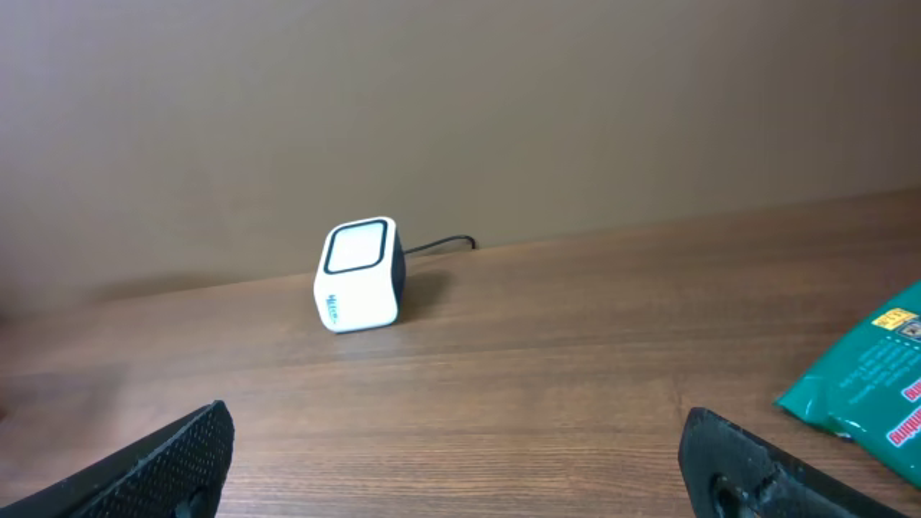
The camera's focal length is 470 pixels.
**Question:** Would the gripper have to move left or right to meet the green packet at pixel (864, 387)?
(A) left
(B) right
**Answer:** (B)

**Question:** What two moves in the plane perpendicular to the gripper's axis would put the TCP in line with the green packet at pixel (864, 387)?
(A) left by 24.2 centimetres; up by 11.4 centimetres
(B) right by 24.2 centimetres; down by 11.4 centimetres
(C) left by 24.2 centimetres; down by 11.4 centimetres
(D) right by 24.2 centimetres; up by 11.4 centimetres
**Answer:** (B)

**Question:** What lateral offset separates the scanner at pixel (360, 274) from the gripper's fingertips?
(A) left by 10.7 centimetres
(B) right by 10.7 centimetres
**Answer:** (A)

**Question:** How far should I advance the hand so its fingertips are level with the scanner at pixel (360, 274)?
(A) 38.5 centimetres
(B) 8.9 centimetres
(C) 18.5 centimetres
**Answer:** (A)

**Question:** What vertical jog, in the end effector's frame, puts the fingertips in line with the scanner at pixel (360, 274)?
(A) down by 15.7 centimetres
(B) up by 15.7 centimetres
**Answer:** (A)

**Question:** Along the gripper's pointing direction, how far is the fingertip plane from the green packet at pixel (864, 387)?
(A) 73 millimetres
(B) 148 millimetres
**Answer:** (B)

